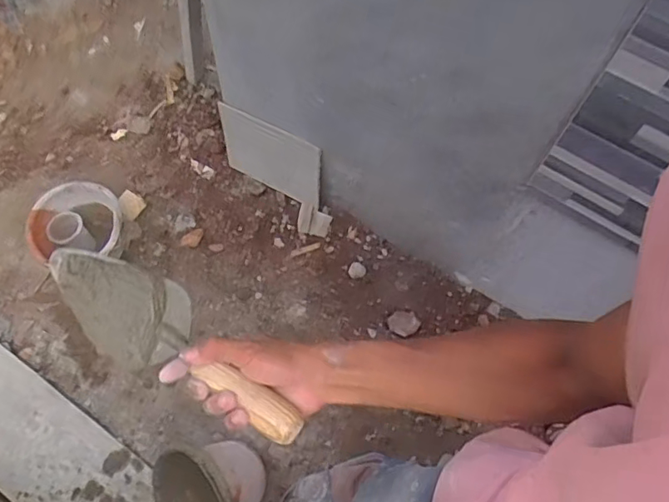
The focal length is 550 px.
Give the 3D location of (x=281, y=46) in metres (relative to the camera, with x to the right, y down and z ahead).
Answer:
(-0.126, -0.487, 1.312)

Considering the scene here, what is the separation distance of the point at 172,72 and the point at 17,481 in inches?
58.14

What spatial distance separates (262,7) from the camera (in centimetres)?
123.2

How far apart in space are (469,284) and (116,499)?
105.8 centimetres

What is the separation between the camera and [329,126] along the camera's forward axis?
1444 mm

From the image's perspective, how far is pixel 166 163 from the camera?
6.017 ft

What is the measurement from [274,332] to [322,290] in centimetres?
18.3

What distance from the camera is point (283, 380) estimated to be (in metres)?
0.51

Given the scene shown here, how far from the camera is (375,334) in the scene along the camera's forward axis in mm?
1549

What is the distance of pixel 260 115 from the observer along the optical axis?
5.112 feet

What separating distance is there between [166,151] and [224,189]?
27.2cm

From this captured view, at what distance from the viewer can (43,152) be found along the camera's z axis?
6.055ft

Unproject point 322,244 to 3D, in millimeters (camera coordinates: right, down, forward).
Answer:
(-36, -20, 1627)

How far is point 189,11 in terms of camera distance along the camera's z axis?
1755 mm

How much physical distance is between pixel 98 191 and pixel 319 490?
1.02 m

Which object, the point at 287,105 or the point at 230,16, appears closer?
the point at 230,16

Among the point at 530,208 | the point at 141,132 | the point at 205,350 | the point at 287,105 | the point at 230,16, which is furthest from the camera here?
the point at 141,132

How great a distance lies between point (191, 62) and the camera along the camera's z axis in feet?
6.80

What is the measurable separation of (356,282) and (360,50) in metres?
0.67

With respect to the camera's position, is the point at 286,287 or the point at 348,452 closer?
the point at 348,452

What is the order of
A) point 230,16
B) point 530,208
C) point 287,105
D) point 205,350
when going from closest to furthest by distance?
1. point 205,350
2. point 530,208
3. point 230,16
4. point 287,105

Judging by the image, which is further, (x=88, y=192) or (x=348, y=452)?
(x=88, y=192)

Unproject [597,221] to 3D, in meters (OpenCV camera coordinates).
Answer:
(0.496, -0.055, 1.040)
